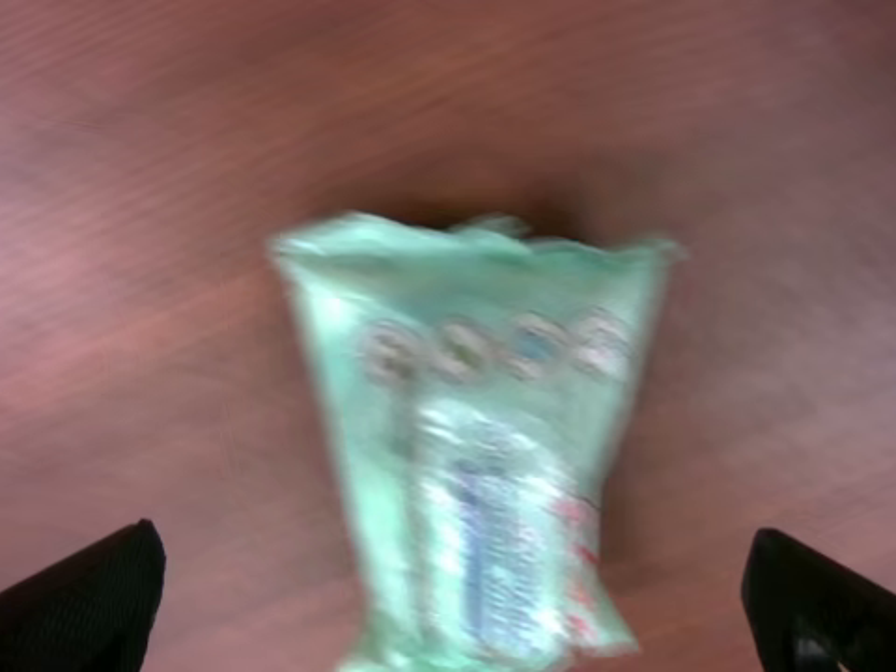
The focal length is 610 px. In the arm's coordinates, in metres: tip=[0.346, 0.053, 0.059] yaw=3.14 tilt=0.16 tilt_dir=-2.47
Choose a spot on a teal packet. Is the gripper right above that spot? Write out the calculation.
Teal packet: at (478, 327)
Spot straight below the gripper: (433, 445)
Gap right in the picture ≈ 0.010 m
Gap up in the picture ≈ 0.025 m
Picture right, in the arm's axes = (cos(yaw), sin(yaw)) = (cos(3.14), sin(3.14)) = (-1.000, 0.002)
Picture up, in the arm's axes = (-sin(yaw), cos(yaw)) = (-0.002, -1.000)
Move = gap right × picture right + gap up × picture up = 0.010 × (-1.000, 0.002) + 0.025 × (-0.002, -1.000) = (-0.010, -0.025) m
Target = tip + move = (0.346, 0.053) + (-0.010, -0.025) = (0.336, 0.028) m
Distance to move = √((-0.010)² + (-0.025)²) = 0.027 m
Lined up (within 0.02 m)? 0.027 ≥ 0.02, so no
